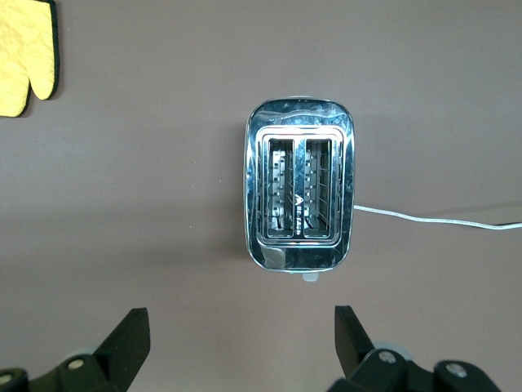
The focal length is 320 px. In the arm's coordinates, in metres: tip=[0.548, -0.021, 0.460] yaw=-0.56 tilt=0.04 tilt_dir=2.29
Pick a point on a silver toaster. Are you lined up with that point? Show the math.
Silver toaster: pixel (299, 162)
Going straight down, the gripper lands at: (261, 218)
Error right in the picture ≈ 0.055 m
Error up in the picture ≈ 0.077 m
Picture right, in the arm's axes = (cos(yaw), sin(yaw)) = (cos(-0.56), sin(-0.56)) = (0.847, -0.531)
Picture up, in the arm's axes = (-sin(yaw), cos(yaw)) = (0.531, 0.847)
Move = error right × picture right + error up × picture up = 0.055 × (0.847, -0.531) + 0.077 × (0.531, 0.847) = (0.087, 0.036) m
New position = tip + move = (0.548, -0.021) + (0.087, 0.036) = (0.635, 0.015) m
Length of the move = √(0.087² + 0.036²) = 0.094 m
Lined up (within 0.02 m)? 0.094 ≥ 0.02, so no
